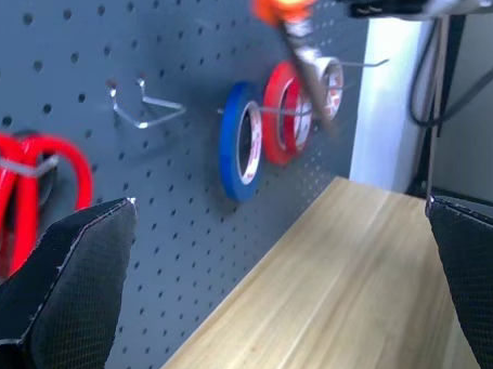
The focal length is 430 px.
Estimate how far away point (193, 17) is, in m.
0.318
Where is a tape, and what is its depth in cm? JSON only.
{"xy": [237, 174], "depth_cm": 39.9}
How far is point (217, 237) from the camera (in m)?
0.438
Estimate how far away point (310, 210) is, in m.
0.654
